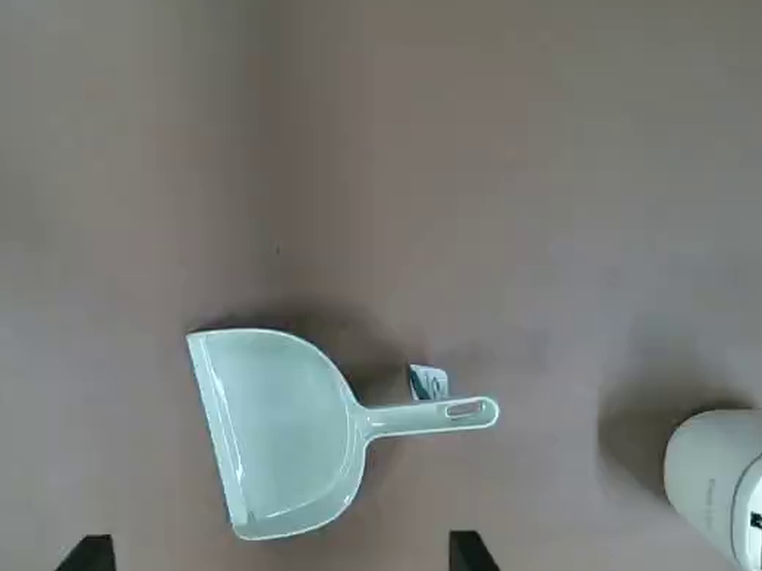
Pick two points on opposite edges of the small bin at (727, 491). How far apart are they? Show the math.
True span: about 14.1 cm
Edge pixels: (723, 409), (723, 555)
Span in the image = 555 - 409 = 146 px
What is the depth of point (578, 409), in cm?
59.4
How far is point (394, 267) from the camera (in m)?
0.581
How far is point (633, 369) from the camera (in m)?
0.583
